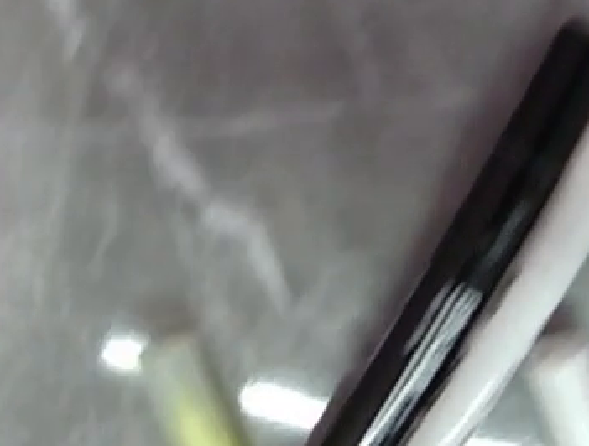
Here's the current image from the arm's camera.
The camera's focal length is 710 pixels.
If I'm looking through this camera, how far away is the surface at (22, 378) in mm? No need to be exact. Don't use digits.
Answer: one hundred seventy-six millimetres
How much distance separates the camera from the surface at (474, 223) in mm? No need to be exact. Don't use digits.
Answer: one hundred forty-seven millimetres
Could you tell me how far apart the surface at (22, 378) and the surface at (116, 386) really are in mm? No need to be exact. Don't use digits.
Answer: twenty-eight millimetres
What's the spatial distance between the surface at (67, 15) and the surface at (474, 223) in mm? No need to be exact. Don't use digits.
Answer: one hundred four millimetres
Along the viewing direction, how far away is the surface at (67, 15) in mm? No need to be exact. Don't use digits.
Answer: one hundred fifty-five millimetres
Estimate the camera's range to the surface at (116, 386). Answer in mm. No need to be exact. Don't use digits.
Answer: one hundred seventy-four millimetres
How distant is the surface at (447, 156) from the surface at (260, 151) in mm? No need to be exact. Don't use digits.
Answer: forty-two millimetres
